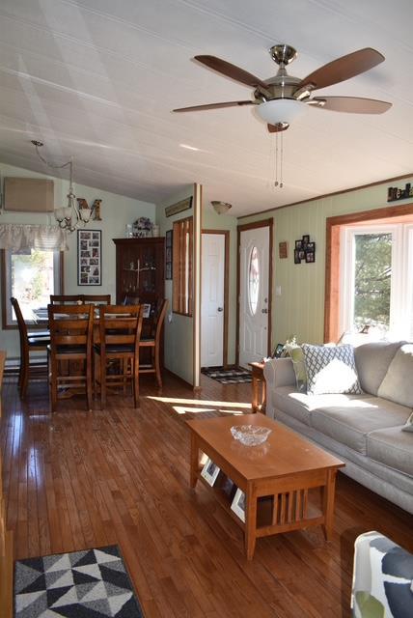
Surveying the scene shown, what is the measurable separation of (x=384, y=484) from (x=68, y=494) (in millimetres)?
1888

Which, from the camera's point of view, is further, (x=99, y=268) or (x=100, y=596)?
(x=99, y=268)

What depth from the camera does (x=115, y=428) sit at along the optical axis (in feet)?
14.3

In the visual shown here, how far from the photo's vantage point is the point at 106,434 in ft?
13.8

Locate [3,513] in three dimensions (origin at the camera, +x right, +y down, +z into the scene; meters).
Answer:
(-0.90, 0.90, 2.20)

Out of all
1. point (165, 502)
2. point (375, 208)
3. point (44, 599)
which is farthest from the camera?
point (375, 208)

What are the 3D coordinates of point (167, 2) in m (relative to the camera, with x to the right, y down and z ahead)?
(-0.18, -1.40, 2.27)

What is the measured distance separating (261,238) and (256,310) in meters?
0.99

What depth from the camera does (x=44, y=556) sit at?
2.38 m

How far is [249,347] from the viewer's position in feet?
22.9

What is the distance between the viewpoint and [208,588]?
216 cm

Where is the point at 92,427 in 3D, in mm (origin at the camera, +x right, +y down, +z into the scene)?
(-1014, 1049, 4395)

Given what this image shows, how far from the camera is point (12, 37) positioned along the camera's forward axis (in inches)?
121

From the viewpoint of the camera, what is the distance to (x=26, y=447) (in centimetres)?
387

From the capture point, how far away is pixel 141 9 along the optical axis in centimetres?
238

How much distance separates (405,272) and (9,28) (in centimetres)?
362

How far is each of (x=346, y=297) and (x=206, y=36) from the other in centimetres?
321

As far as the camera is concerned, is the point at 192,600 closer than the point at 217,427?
Yes

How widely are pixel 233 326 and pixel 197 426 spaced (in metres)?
4.23

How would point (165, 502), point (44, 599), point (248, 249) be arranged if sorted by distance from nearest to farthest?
1. point (44, 599)
2. point (165, 502)
3. point (248, 249)

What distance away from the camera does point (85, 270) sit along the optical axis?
7.36 meters

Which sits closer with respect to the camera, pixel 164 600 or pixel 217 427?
pixel 164 600

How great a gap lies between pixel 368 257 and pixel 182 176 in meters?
2.16
